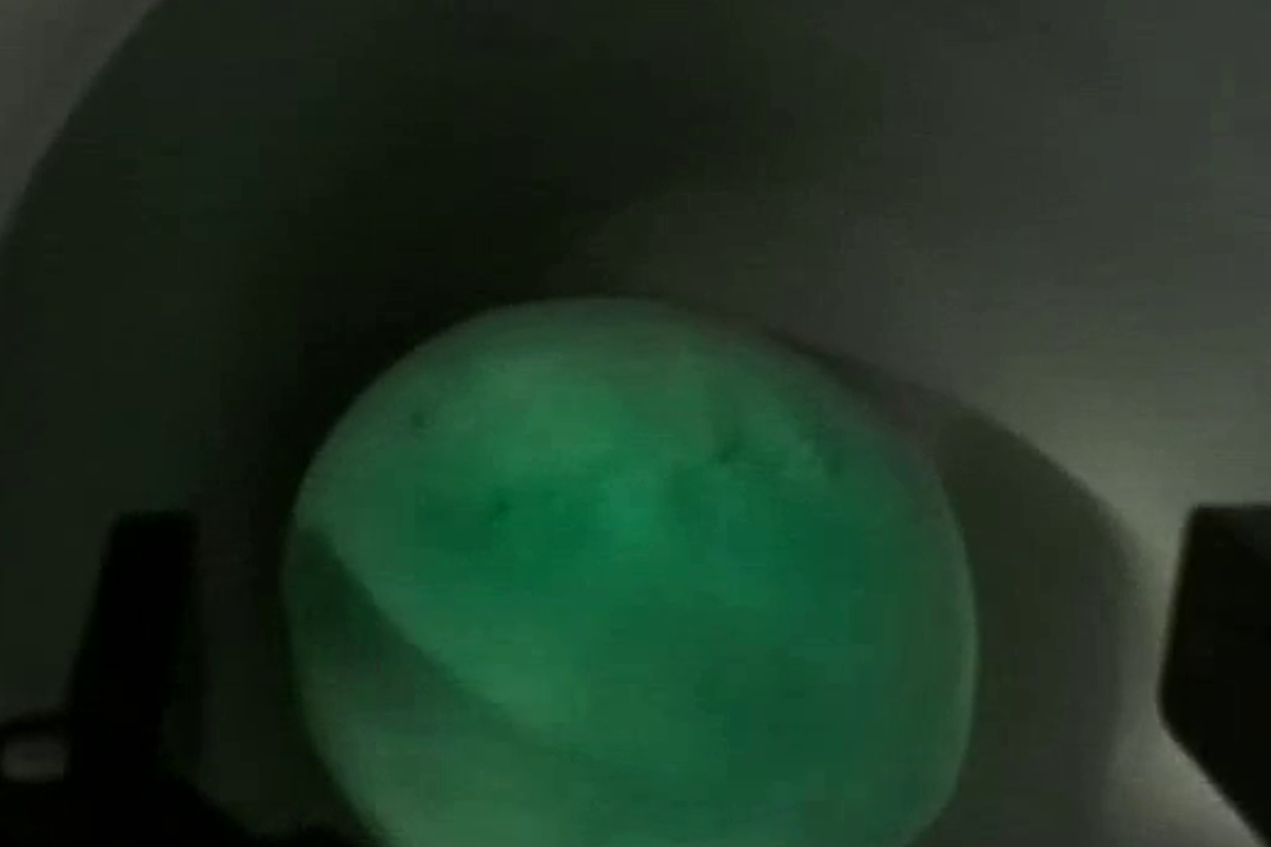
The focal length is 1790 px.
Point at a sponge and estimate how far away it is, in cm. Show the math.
Pixel: (633, 621)
Opposite edges: (289, 636), (976, 603)
Size in pixels = √((976 − 289)² + (636 − 603)²) = 688 px
Physical size ≈ 5.6 cm
Distance = focal length × physical size ÷ size in pixels = 1790 × 5.6 ÷ 688 = 14.6 cm
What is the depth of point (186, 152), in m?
0.15
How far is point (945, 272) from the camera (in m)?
0.15
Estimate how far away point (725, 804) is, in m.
0.14
